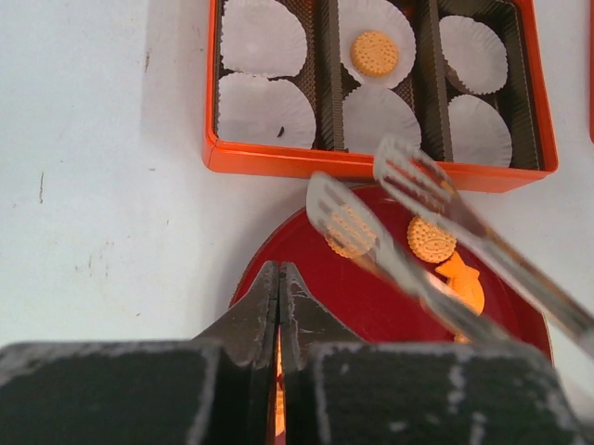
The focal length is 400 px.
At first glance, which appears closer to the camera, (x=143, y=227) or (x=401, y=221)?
(x=143, y=227)

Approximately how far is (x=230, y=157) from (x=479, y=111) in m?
0.271

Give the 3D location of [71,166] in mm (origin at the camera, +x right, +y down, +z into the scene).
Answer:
(-181, -45, 312)

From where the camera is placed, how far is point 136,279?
12.15 inches

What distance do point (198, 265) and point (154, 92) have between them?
6.14 inches

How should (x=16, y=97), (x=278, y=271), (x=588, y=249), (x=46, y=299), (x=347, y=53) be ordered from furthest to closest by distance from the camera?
(x=588, y=249) → (x=347, y=53) → (x=16, y=97) → (x=46, y=299) → (x=278, y=271)

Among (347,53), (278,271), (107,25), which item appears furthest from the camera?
(347,53)

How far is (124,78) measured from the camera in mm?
338

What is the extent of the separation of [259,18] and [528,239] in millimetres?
349

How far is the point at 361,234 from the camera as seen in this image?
204mm

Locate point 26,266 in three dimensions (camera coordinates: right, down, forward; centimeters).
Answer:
(-20.2, 3.3, 28.9)

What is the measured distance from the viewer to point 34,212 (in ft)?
0.977

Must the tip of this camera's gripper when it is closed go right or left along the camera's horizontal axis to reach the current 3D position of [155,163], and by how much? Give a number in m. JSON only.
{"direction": "left", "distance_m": 0.112}

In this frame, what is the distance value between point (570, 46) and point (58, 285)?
61.3cm

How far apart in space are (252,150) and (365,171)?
0.101 metres

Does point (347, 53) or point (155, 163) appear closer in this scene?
point (155, 163)

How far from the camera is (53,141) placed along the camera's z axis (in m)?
0.311

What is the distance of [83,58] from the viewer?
33.1 cm

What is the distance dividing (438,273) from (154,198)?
0.862ft

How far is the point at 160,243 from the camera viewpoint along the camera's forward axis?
319 mm

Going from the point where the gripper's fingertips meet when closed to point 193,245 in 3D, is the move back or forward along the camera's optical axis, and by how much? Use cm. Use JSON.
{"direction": "forward", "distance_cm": 17.7}

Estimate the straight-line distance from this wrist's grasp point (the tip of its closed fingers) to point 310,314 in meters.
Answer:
0.056

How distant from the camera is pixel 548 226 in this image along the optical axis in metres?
0.430

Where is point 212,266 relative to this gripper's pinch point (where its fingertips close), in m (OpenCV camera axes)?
(-0.064, 0.018, 0.177)

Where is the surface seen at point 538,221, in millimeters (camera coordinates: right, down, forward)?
(256, -1, 428)

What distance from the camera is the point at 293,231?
0.339m
